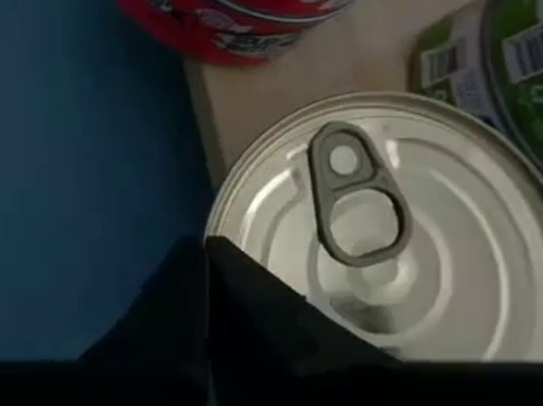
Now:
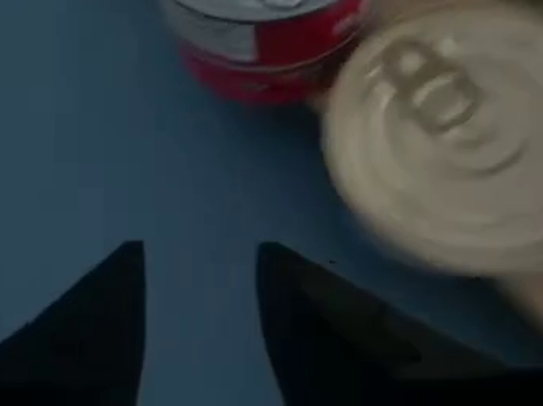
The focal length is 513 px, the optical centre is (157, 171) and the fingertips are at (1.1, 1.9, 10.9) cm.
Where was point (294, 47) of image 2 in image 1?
out of view
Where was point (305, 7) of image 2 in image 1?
out of view
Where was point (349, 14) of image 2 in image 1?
out of view
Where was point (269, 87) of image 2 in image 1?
[170, 9]
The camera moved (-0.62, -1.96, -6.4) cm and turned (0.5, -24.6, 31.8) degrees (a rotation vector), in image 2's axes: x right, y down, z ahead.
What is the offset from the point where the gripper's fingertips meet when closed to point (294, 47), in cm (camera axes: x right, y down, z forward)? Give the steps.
Match in image 1: out of view, so can't triangulate
Depth by eye ≈ 16.3 cm
Right of the camera = (x - centre x) * depth / focal length = (294 - 157) * 16.3 / 513 = 4.4 cm
Down from the camera = (y - centre y) * depth / focal length = (47 - 171) * 16.3 / 513 = -3.9 cm
Offset = (right, down, depth) - fingertips = (4.4, -3.9, 16.3) - (1.1, 1.9, 10.9) = (3.3, -5.8, 5.4) cm
Is that point where the fingertips would close? no
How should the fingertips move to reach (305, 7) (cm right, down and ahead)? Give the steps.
Match in image 1: out of view, so can't triangulate
Depth by eye ≈ 15.0 cm
Right of the camera = (x - centre x) * depth / focal length = (305 - 157) * 15.0 / 513 = 4.3 cm
Down from the camera = (y - centre y) * depth / focal length = (7 - 171) * 15.0 / 513 = -4.8 cm
Offset = (right, down, depth) - fingertips = (4.3, -4.8, 15.0) - (1.1, 1.9, 10.9) = (3.2, -6.7, 4.1) cm
Is that point where the fingertips would close? no
